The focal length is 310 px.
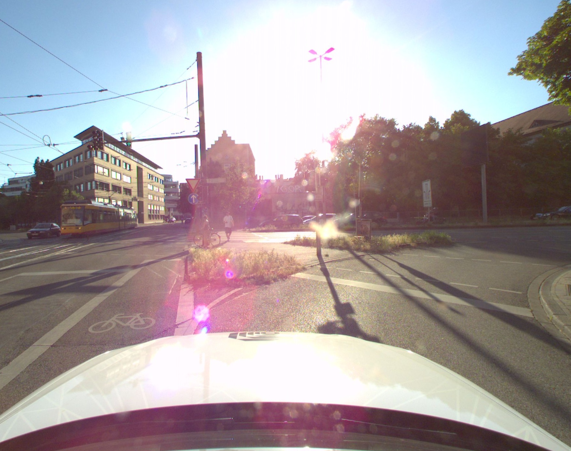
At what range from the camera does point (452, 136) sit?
4239 cm

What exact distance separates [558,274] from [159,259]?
11763 mm

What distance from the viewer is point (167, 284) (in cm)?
697

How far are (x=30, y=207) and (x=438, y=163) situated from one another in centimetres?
7449

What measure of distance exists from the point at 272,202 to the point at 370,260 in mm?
42526

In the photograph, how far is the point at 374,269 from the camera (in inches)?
351

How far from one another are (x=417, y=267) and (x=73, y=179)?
270 ft

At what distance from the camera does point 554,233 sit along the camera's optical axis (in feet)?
62.4

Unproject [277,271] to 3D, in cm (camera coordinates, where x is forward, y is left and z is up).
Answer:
(812, 26, -117)

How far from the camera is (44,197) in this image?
169 feet

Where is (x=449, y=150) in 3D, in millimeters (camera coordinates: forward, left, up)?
(40717, -19837, 9171)

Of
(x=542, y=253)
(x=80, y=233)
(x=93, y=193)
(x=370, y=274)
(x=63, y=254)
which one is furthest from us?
(x=93, y=193)

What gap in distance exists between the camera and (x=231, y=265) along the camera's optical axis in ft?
25.9

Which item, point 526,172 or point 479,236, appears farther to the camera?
point 526,172

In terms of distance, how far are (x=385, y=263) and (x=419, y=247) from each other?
4.85 m

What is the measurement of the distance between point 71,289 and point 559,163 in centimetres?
4764

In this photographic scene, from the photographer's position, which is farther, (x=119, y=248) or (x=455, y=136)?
(x=455, y=136)

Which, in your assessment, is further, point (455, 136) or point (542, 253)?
point (455, 136)

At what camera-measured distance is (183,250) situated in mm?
14430

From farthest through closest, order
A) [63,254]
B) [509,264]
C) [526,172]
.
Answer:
[526,172], [63,254], [509,264]

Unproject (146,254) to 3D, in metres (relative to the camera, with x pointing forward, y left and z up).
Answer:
(12.91, 6.11, -1.24)

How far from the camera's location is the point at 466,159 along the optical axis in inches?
1019

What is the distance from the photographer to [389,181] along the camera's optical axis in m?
51.6
